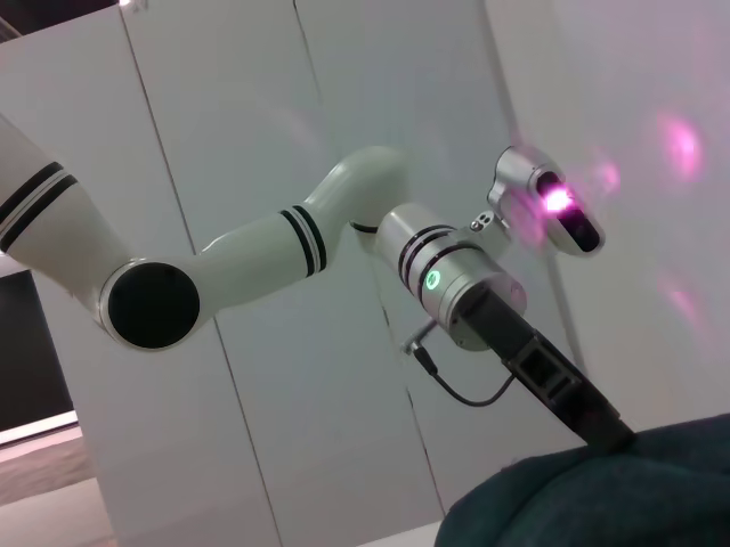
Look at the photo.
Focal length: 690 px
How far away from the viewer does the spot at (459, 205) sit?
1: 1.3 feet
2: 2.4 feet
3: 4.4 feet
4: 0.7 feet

3

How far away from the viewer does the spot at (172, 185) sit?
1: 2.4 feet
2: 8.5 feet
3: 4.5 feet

3

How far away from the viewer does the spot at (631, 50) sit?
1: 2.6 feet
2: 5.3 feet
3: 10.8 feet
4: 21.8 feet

1

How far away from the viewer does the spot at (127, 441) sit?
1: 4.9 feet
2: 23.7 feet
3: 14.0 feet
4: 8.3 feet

1

